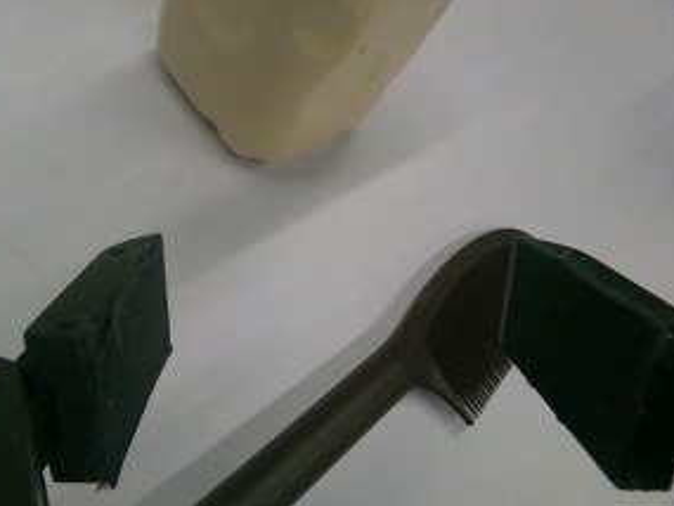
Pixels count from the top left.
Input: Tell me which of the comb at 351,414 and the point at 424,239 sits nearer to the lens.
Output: The comb at 351,414.
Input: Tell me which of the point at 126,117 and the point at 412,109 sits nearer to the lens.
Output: The point at 126,117.
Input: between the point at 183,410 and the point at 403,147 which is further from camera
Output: The point at 403,147.
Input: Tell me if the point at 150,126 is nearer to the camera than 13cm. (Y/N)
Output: N.
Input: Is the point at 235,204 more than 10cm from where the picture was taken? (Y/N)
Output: Y.
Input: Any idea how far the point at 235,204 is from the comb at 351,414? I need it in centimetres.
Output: 9.4cm.
